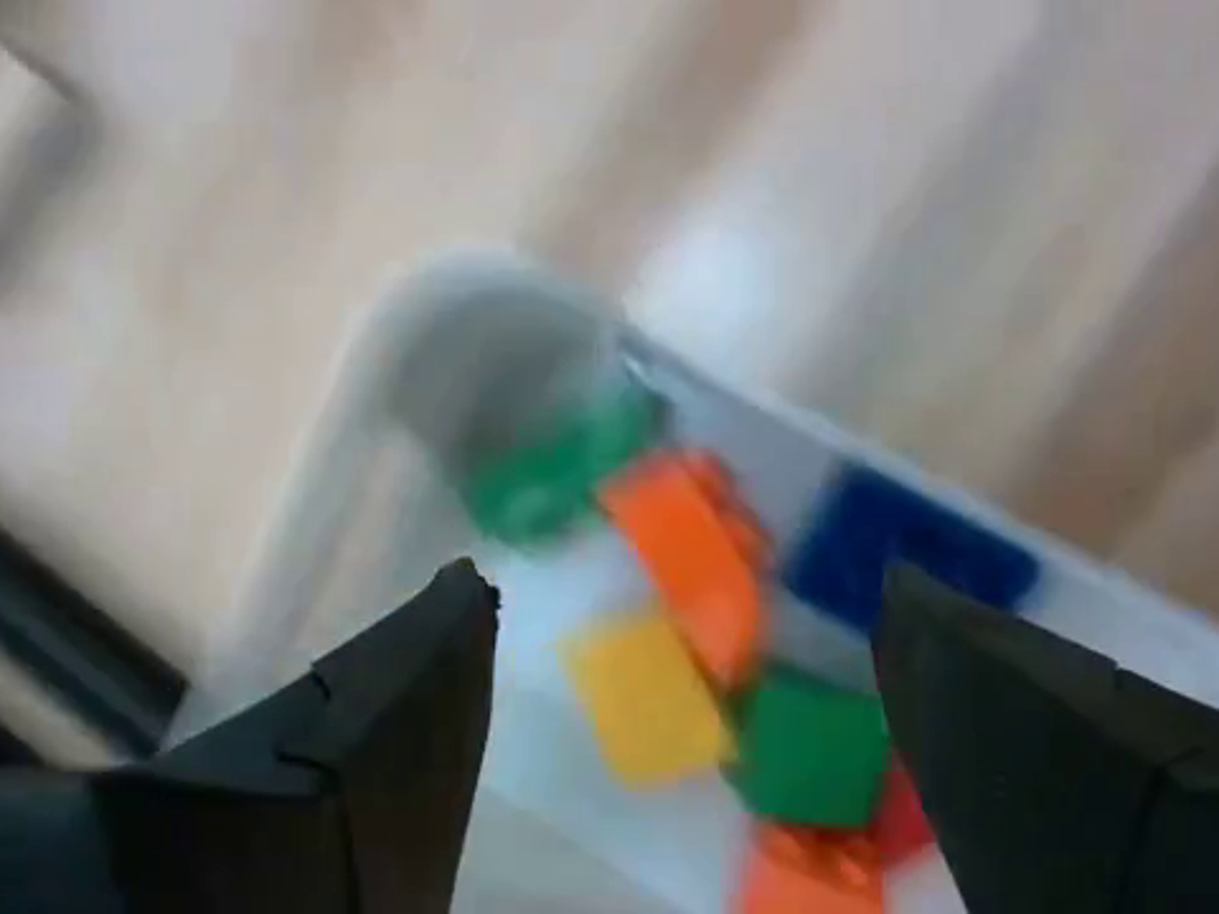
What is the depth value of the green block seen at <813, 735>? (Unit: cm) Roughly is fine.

Approximately 18 cm.

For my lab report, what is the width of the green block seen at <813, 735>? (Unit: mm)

Approximately 32 mm.

